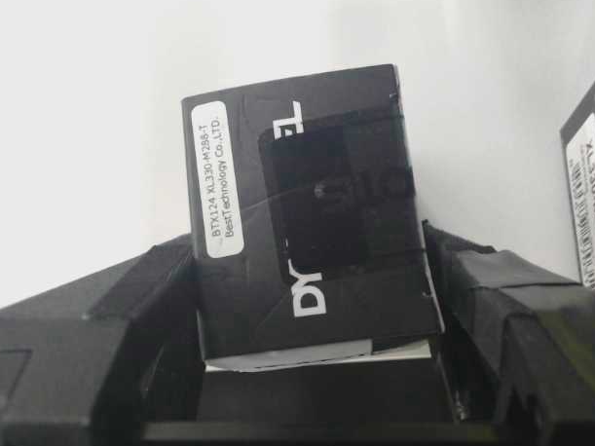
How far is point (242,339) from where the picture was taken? About 124 millimetres
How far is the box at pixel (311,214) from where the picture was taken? About 128 millimetres
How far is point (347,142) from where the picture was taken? About 130 millimetres
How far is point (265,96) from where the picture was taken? About 135 millimetres
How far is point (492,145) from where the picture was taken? About 185 millimetres
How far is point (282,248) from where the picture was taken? About 127 millimetres
